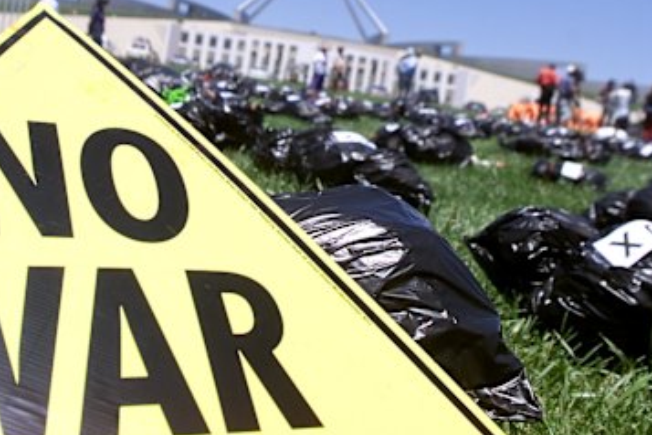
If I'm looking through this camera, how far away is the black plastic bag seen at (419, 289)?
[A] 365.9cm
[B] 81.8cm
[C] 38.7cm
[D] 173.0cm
D

